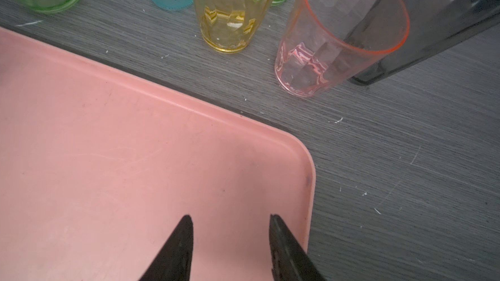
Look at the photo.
(1) Reading the picture like a line of English text, which of the yellow faceted tumbler at (230,9) or the tall smoky grey tumbler at (441,18) would you reach last?
[A] the tall smoky grey tumbler
[B] the yellow faceted tumbler
Solution: A
(2) Sweeping a vertical line from the image's left edge toward its right, would it reach the yellow faceted tumbler at (230,9) before the tall smoky grey tumbler at (441,18)?
[A] no
[B] yes
Solution: B
